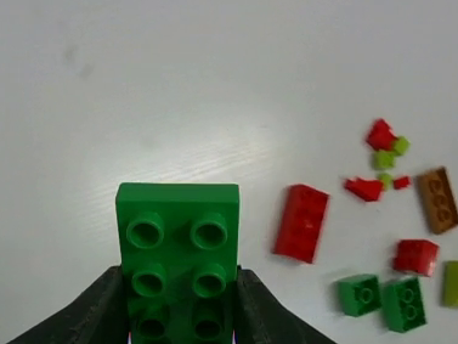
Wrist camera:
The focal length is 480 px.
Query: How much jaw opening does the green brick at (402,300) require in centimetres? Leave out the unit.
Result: 3.9
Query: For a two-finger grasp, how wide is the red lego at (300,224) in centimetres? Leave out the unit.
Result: 3.5
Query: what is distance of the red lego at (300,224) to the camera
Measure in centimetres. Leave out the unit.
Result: 40.6
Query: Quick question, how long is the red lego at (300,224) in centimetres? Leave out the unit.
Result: 6.2
